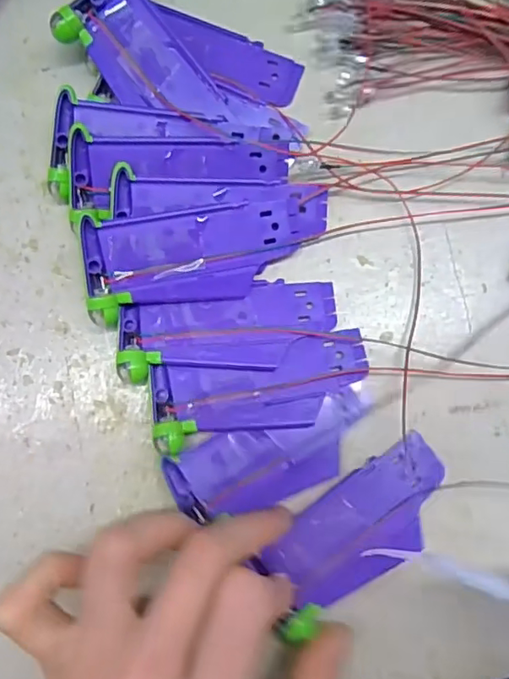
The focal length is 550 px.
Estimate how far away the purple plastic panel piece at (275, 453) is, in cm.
22.3
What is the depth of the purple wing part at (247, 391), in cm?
22.3
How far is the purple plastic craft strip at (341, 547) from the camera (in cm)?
21.9
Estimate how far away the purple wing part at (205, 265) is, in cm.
22.5
